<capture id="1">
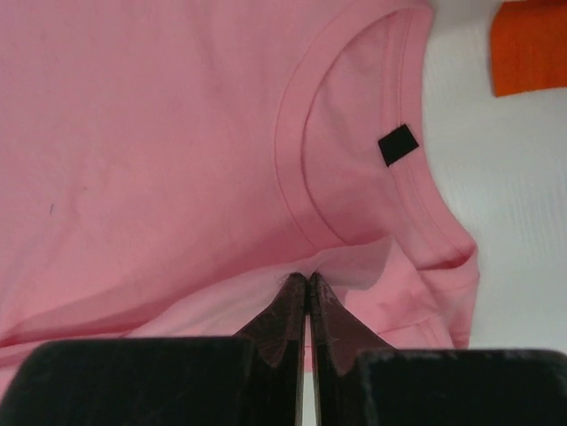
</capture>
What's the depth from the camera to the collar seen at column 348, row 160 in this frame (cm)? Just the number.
23.4
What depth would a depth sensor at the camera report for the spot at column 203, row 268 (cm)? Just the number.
26.5
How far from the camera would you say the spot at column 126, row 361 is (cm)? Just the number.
3.3
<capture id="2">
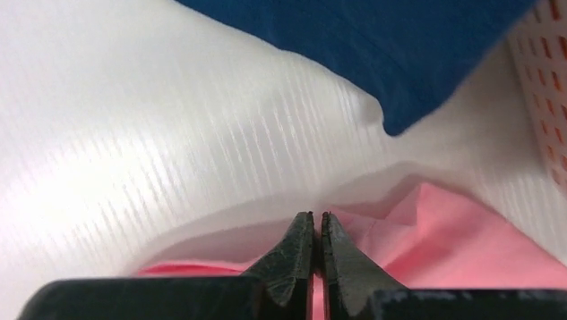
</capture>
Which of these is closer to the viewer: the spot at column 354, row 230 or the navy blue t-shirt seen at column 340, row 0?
navy blue t-shirt seen at column 340, row 0
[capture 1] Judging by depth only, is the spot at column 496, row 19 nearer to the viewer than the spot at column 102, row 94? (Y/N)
Y
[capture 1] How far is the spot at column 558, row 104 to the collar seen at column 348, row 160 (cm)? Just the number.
12.3
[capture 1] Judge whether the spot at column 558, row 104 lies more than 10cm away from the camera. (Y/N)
Y
